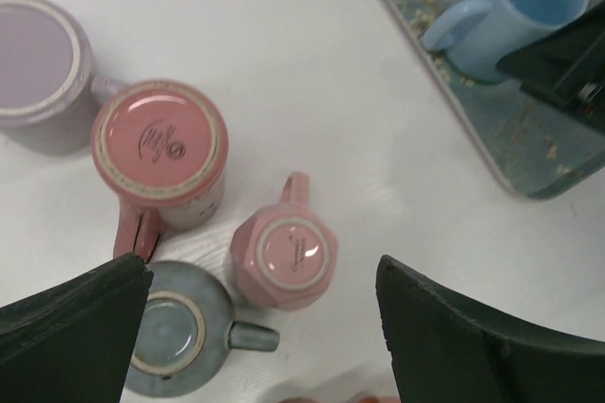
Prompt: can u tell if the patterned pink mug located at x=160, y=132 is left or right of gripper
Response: Left

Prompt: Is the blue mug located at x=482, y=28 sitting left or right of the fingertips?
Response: Right

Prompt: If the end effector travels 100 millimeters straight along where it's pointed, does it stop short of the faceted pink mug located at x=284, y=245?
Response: No

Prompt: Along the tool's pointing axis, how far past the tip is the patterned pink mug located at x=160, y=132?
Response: About 11.5 centimeters

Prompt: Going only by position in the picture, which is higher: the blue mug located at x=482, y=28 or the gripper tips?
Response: The blue mug located at x=482, y=28

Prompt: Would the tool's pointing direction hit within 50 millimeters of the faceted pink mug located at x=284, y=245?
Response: No

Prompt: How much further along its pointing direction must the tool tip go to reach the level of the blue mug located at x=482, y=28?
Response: About 28.6 centimeters

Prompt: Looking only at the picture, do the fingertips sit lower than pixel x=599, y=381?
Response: No

